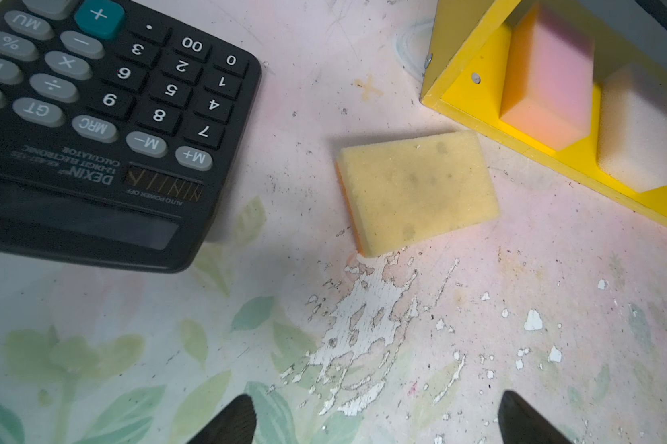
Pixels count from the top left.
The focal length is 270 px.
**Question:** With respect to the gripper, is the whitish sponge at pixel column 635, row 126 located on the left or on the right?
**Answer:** right

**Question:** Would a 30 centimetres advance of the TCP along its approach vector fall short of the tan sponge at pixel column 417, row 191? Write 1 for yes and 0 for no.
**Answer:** 0

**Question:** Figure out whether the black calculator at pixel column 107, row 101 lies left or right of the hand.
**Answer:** left

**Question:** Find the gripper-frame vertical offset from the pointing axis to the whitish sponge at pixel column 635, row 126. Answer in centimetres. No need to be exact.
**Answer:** 7 centimetres up

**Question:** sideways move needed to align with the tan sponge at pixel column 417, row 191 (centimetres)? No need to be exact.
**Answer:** 3 centimetres right

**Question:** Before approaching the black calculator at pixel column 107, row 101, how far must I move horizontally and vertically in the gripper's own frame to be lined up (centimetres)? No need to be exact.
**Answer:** 13 centimetres left; 9 centimetres up

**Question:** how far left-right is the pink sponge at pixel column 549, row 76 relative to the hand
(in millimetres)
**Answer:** 149 millimetres right

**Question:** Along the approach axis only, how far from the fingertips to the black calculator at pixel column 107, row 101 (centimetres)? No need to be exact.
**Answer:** ~9 centimetres

